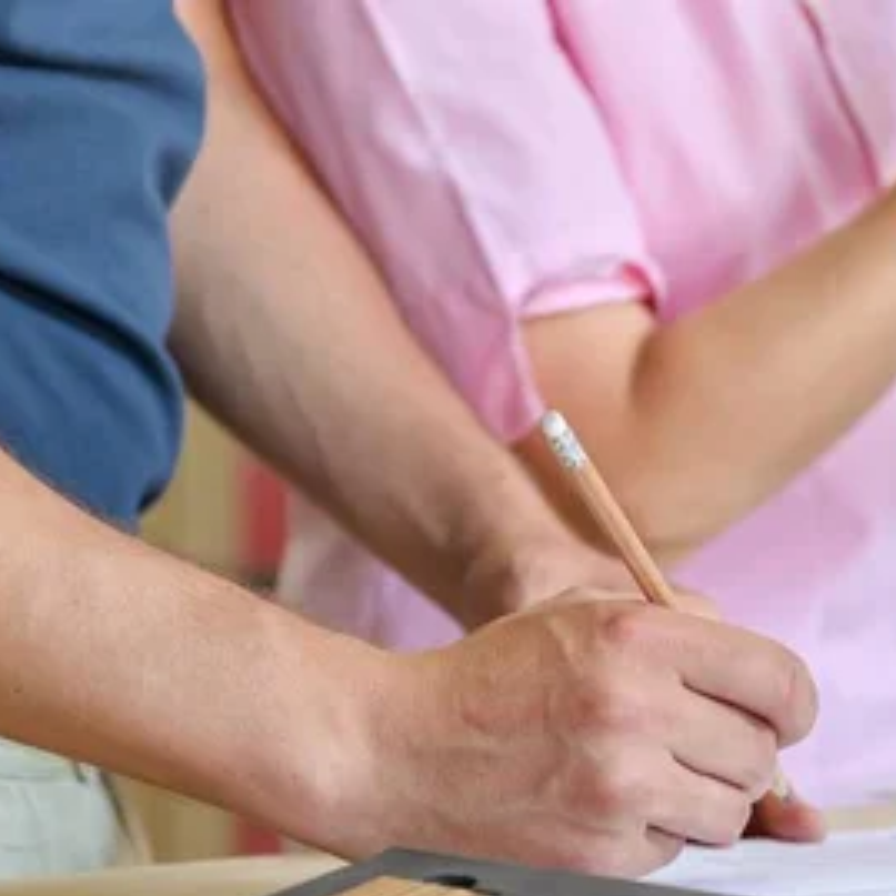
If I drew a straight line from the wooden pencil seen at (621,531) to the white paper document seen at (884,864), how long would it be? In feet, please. 0.6
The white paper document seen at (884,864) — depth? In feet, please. 5.8
